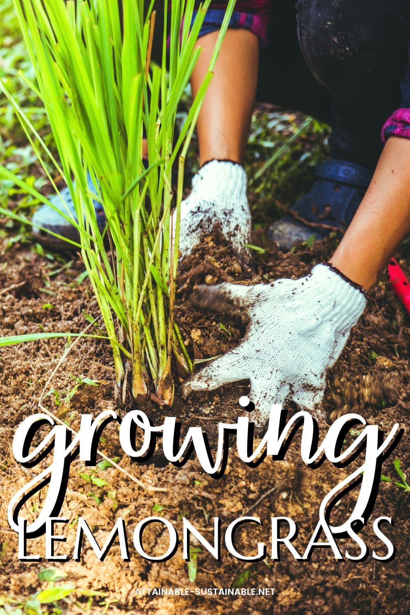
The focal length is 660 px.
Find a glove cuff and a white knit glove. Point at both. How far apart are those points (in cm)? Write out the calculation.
Glove cuff: at (339, 295), depth ≈ 67.2 cm
White knit glove: at (283, 336), depth ≈ 66.0 cm
Gap in the image plane ≈ 7.2 cm
Depth gap = 67.2 - 66.0 = 1.2 cm
Straight-line distance = √(gap in the image plane² + depth gap²) = √(7.2² + 1.2²) = 7.3 cm
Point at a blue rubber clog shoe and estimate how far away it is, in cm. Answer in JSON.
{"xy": [324, 203], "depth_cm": 85.1}
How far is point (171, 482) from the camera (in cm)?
60.7
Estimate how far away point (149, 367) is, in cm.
63.4
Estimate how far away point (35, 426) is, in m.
0.647
